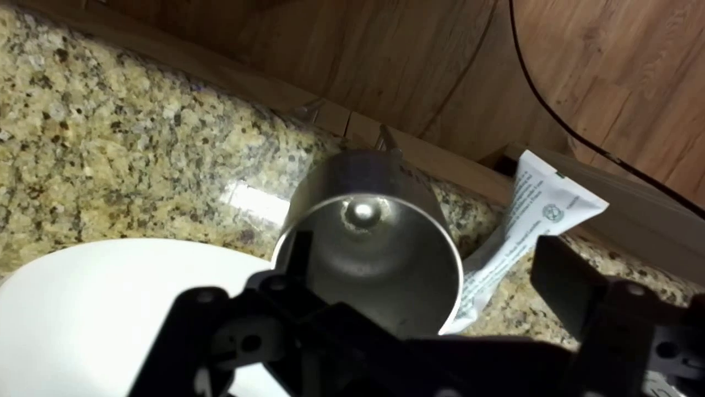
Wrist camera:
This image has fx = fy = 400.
Q1. Which of the surface at (x=280, y=50) and the silver cup at (x=369, y=237) is at the front, depth-wise?
A1. Of the silver cup at (x=369, y=237) and the surface at (x=280, y=50), the one nearer the lens is the silver cup at (x=369, y=237).

Q2. closer to camera: the surface at (x=173, y=187) or the surface at (x=305, y=275)?
A2. Comparing the surface at (x=173, y=187) and the surface at (x=305, y=275), the smaller distance from the camera belongs to the surface at (x=305, y=275).

Q3. Length of the straight line joining the surface at (x=364, y=289) and the silver cup at (x=369, y=237) (meters)?
A3. In the real scene, the surface at (x=364, y=289) and the silver cup at (x=369, y=237) are separated by 0.037 m, point to point.

Q4. Guess how far the surface at (x=583, y=243) is from the lens. (in meters)
A4. Measured from the camera, the surface at (x=583, y=243) is 0.281 m away.

